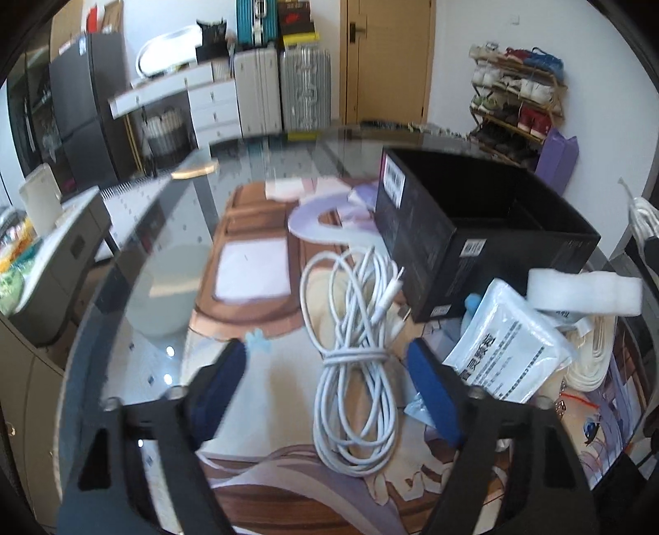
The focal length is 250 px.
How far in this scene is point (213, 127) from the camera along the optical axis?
4.759ft

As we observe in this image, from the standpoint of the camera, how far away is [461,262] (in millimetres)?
114

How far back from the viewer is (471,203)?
0.729ft

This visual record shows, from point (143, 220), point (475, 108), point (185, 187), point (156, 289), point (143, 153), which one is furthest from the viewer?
point (143, 153)

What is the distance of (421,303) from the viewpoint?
13.9cm

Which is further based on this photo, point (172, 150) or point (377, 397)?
point (172, 150)

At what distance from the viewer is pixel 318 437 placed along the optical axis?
105 millimetres

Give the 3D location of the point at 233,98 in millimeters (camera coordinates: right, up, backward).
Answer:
(-651, 1200, -1343)

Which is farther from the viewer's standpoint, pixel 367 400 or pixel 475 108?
pixel 475 108

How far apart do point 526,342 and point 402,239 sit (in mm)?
101

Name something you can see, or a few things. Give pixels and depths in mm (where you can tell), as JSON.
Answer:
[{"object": "open black box", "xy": [486, 230], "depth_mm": 103}, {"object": "coiled white cable", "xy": [354, 362]}]

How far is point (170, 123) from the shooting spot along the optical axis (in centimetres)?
133.8

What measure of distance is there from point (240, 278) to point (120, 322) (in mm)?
112

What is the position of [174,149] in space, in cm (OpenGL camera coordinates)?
(-115.3, 93.2, -146.7)

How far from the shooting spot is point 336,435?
0.106 metres

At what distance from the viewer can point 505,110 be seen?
106.9cm

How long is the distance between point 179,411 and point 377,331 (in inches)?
3.74

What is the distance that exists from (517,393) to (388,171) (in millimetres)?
167
